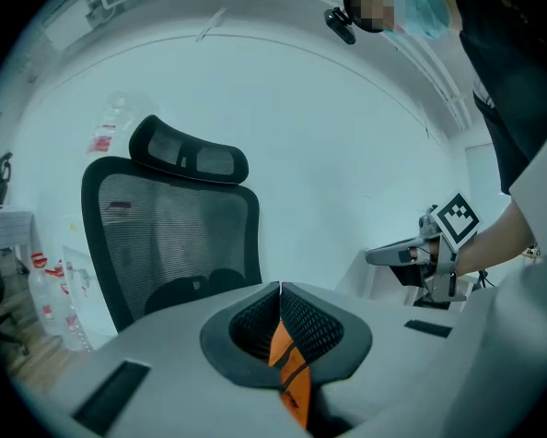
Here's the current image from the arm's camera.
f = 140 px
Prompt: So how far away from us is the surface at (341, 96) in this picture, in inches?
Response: 27.8 in.

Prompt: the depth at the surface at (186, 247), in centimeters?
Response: 32.9 cm.

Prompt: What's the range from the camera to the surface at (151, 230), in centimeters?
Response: 27.3 cm.

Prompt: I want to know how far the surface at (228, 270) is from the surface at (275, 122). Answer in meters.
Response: 0.702 m.

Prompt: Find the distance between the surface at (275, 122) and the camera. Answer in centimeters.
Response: 62.3 cm.

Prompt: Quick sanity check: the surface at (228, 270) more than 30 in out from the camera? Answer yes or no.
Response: No.

